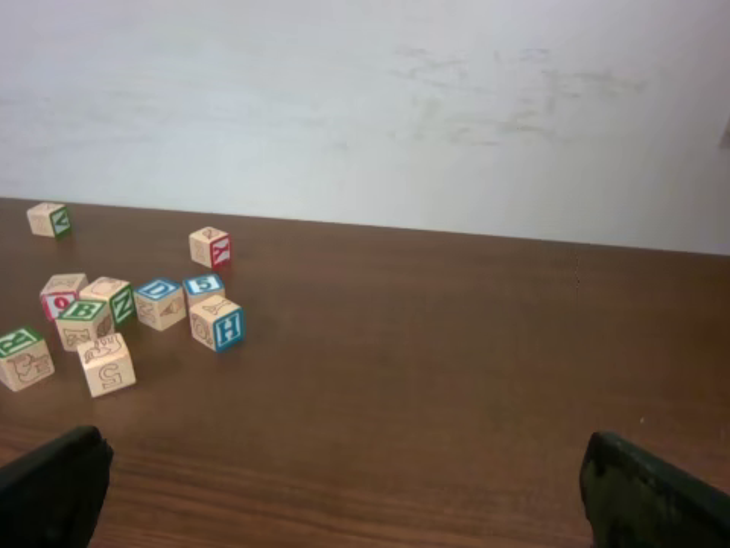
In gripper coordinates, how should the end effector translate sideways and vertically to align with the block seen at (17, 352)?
Left: 230 mm, down: 123 mm.
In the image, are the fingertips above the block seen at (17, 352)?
No.
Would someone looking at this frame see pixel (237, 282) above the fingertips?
Yes.
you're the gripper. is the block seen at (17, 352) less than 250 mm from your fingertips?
No.
